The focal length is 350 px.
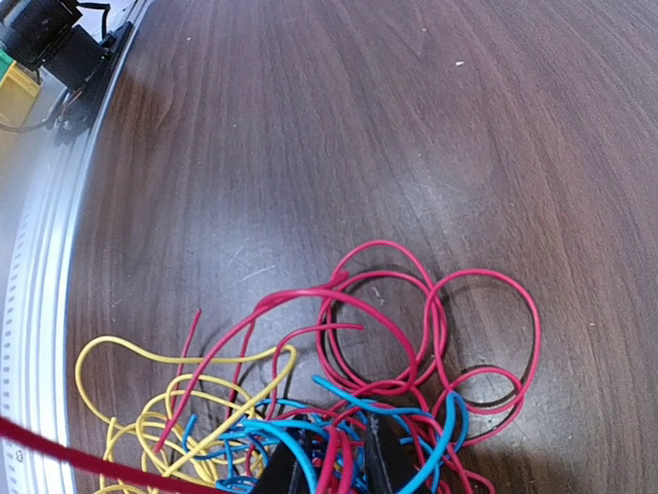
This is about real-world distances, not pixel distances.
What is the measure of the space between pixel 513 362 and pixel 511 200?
6.5 centimetres

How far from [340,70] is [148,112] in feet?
0.526

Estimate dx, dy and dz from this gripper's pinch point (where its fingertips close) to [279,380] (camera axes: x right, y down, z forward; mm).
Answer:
(-23, -1, 38)

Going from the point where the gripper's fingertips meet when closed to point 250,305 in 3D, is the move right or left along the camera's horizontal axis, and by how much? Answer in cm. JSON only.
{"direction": "left", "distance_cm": 3.9}

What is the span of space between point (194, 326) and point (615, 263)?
0.614 feet

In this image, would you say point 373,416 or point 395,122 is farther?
point 395,122

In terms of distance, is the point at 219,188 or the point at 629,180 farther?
the point at 219,188

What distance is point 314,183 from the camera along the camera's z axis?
16.1 cm

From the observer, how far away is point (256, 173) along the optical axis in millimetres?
175

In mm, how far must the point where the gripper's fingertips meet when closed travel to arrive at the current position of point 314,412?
28

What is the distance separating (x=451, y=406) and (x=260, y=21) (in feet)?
0.930

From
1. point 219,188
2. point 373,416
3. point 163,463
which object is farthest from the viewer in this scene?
point 219,188

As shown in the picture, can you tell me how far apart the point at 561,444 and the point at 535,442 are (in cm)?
1.1

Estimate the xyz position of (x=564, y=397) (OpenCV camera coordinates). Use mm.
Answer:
(83, 55, 98)

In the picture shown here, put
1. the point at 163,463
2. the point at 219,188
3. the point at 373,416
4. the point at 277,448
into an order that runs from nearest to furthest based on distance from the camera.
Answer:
the point at 277,448
the point at 373,416
the point at 163,463
the point at 219,188

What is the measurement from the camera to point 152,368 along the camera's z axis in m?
0.155

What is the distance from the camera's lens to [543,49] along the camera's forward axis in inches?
5.88

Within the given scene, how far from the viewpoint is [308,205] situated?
0.158 meters

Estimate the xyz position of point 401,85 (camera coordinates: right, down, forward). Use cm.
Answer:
(3.5, -8.3, 16.7)

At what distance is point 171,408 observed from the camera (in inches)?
5.50

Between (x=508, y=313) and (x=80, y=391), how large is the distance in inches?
9.30

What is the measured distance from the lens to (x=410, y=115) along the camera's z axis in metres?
0.159

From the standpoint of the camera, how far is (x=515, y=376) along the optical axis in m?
0.108

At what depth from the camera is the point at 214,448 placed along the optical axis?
0.414 feet

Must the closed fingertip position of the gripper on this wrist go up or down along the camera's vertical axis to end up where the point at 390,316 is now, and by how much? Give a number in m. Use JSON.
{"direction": "up", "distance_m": 0.027}

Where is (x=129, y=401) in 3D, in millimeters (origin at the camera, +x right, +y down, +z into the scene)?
(-110, 84, 152)

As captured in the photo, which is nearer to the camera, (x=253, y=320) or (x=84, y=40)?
(x=253, y=320)
